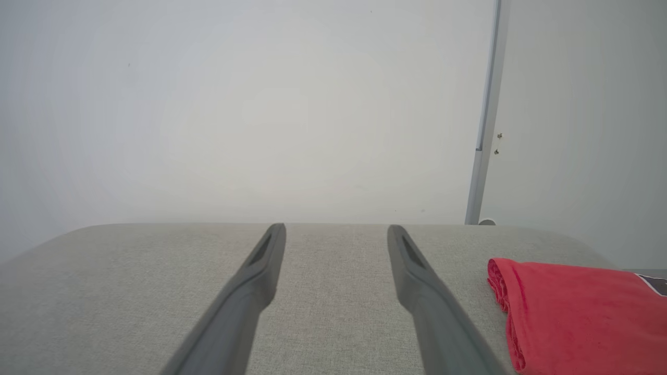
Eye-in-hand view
Operator: Find the depth of the grey metal post at x=485, y=114.
[A] 48.1 cm
[B] 22.4 cm
[C] 4.9 cm
[D] 10.5 cm
Robot: A
Operator: Find the real distance, not the image one, between the grey metal post at x=485, y=114 and the garment at x=579, y=317.
[A] 37.0 cm
[B] 58.4 cm
[C] 23.4 cm
[D] 14.8 cm
Robot: A
Operator: As seen in the photo, which lies farther from the camera: pixel x=477, y=102 or the garment at x=579, y=317?
[A] pixel x=477, y=102
[B] the garment at x=579, y=317
Robot: A
Operator: Which is farther away in this picture, pixel x=318, y=16 or pixel x=450, y=146?
[A] pixel x=318, y=16
[B] pixel x=450, y=146
Robot: B
Operator: Need the closer of pixel x=519, y=323 and pixel x=295, y=237 to the camera.
[A] pixel x=519, y=323
[B] pixel x=295, y=237
Robot: A
Operator: Quick one: depth of pixel x=216, y=204?
[A] 17.6 cm
[B] 25.7 cm
[C] 37.6 cm
[D] 54.8 cm
Robot: D
Operator: Estimate the distance from the camera to pixel x=70, y=245.
[A] 30.1 cm
[B] 51.4 cm
Robot: B
